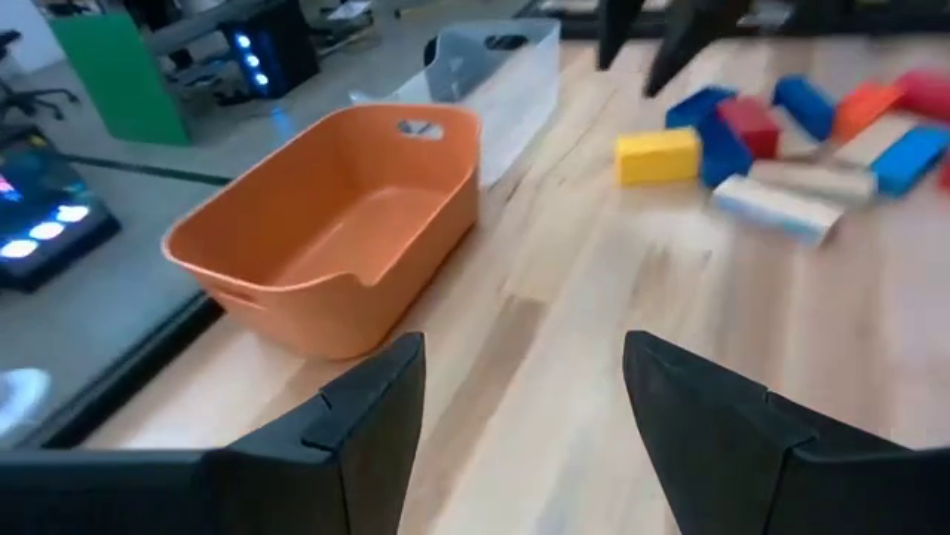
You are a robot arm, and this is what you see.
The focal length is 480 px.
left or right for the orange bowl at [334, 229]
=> left
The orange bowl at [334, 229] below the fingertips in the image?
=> no
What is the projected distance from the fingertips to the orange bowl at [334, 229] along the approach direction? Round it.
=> 12 inches
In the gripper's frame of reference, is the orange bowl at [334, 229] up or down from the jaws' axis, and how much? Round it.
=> 2 inches down
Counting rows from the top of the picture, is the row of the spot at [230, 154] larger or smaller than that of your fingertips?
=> smaller
